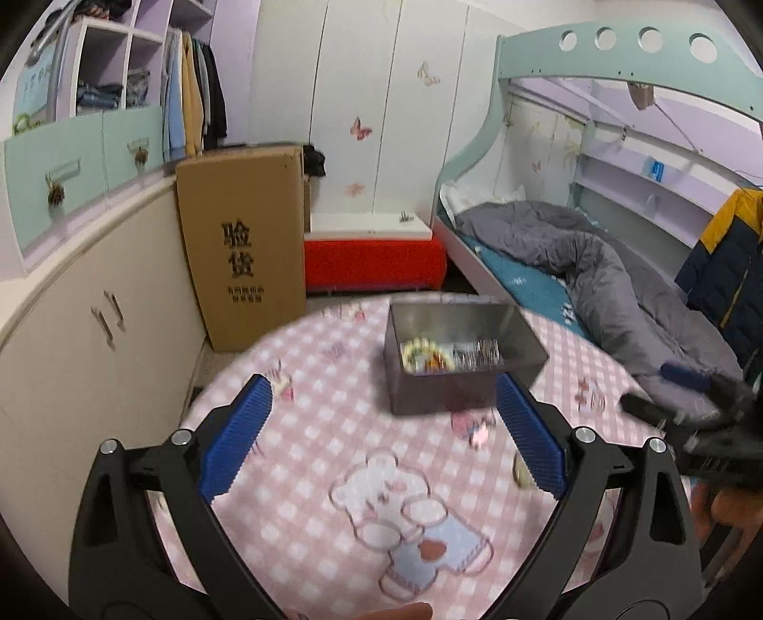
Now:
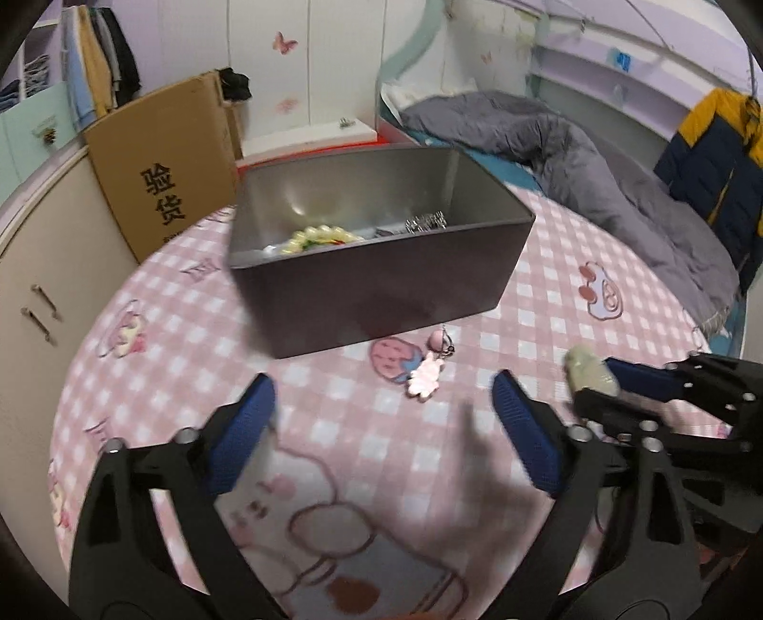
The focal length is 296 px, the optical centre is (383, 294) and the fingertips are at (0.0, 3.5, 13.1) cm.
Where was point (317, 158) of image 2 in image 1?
[435, 305]
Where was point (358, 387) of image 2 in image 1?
[443, 439]
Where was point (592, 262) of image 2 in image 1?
[588, 377]
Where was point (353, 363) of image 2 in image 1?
[441, 426]
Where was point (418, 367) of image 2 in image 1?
[477, 430]
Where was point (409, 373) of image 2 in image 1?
[471, 433]
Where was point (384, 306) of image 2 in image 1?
[459, 396]
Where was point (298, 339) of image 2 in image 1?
[410, 408]
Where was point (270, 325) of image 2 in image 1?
[398, 401]
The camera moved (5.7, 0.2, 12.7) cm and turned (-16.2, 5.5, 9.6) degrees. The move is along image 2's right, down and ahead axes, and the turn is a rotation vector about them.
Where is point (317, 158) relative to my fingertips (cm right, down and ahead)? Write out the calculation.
Same point in image 1: (435, 305)
Lens distortion: small
Without the rotation = (435, 305) rotated by (16.2, -5.5, -9.6) degrees = (401, 214)
Parallax in x = 401 − 317 = 84 px
Pixels from centre = 401 − 383 = 18 px
Depth = (focal length × move right − pixels from centre × move ahead) ÷ parallax = (296 × 5.7 − 18 × 12.7) ÷ 84 = (1687.2 − 228.6) ÷ 84 = 1458.6 ÷ 84 = 17.4 cm
Right of the camera ≈ -4.3 cm
Down from the camera ≈ -8.9 cm
From the fingertips = (right, down, depth) − fingertips = (-4.3, -8.9, 17.4) − (0.0, 3.5, 13.1) = (-4.3, -12.4, 4.3) cm
Between the fingers? no
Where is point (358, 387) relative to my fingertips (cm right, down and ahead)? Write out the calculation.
Same point in image 1: (443, 439)
Lens distortion: too large to triangulate
Depth ≈ 14.1 cm
Right of the camera ≈ -1.3 cm
Down from the camera ≈ 4.6 cm
From the fingertips = (right, down, depth) − fingertips = (-1.3, 4.6, 14.1) − (0.0, 3.5, 13.1) = (-1.3, 1.1, 1.0) cm
Between the fingers? maybe
